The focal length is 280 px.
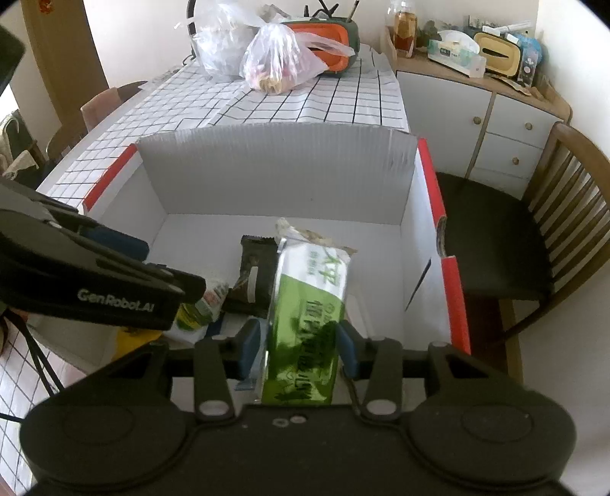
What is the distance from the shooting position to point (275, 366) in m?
0.136

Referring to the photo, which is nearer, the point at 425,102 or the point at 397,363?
the point at 397,363

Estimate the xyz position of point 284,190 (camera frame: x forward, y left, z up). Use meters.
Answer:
(0.267, 0.015, 0.067)

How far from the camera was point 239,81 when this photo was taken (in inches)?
23.47

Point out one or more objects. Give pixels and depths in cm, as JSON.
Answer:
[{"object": "long green-and-silver foil snack pack", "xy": [309, 305], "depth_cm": 14.6}]

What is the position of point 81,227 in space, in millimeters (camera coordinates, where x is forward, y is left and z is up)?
(143, 142, 21)

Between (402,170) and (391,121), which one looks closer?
(402,170)

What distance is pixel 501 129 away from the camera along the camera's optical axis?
60.5 cm

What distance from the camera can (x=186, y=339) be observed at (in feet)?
0.675

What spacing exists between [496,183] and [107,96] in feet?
4.426

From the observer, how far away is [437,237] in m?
0.148

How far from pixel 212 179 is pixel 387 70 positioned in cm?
58.8

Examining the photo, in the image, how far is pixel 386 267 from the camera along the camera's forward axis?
0.824ft

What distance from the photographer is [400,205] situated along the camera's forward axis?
255 millimetres

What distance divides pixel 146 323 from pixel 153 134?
22.2cm

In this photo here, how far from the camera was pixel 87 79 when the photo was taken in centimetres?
127.4

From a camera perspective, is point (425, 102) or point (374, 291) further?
point (425, 102)

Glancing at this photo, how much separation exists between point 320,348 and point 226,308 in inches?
4.27
